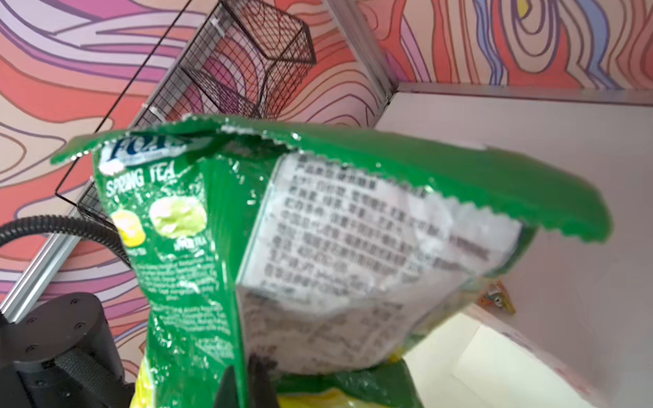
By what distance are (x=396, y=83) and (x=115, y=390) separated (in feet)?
2.492

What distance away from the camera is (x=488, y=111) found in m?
0.656

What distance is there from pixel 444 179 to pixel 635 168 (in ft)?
1.821

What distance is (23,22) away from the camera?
13.59 inches

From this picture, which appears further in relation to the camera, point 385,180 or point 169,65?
point 169,65

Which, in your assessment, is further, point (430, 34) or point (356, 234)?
point (430, 34)

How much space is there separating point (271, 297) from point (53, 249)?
1.656 ft

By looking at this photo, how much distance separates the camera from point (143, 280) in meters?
0.086

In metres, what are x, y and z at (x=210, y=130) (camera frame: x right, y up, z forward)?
(-0.026, 0.016, 0.075)

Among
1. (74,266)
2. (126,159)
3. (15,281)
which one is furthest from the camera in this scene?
(74,266)

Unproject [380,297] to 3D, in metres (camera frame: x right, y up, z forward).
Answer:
(0.011, -0.020, 0.088)

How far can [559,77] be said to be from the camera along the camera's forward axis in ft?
2.039

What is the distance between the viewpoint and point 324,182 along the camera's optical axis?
78 mm

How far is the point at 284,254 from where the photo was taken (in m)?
0.080

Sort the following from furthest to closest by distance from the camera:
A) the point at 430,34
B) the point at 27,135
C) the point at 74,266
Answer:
the point at 430,34 → the point at 74,266 → the point at 27,135

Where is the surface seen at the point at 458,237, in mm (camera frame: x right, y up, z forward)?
(26, -6, 83)

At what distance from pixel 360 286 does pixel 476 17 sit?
0.626 meters

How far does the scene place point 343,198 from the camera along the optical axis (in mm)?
79

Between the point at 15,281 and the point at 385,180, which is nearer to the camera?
the point at 385,180

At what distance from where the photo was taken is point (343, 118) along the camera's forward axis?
77.9 cm

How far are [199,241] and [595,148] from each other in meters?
0.601

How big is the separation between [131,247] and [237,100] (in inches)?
20.91

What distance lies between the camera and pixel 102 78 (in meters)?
0.424
